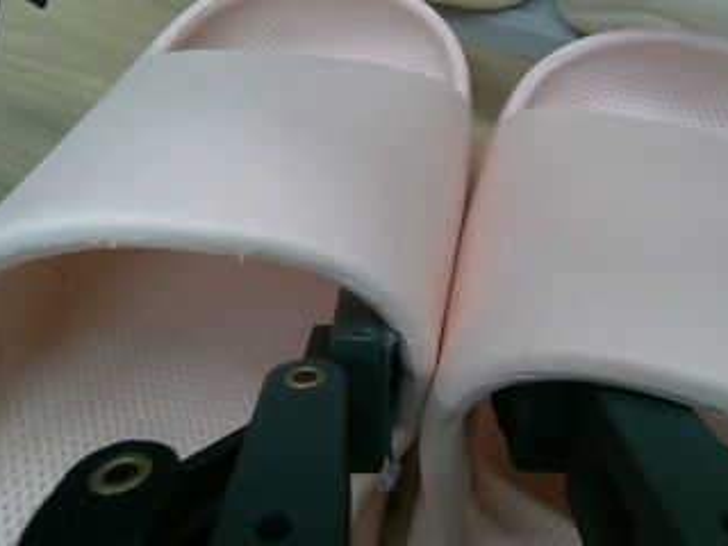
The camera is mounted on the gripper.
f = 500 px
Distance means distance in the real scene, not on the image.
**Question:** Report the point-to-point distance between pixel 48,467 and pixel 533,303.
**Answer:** I get 4.0 inches.

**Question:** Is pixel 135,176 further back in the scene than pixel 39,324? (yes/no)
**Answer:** no

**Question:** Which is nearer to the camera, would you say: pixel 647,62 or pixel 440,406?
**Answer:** It looks like pixel 440,406 is nearer.

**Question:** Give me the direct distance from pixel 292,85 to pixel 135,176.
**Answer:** I get 1.6 inches.

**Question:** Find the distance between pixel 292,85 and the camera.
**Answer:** I'd say 4.3 inches.

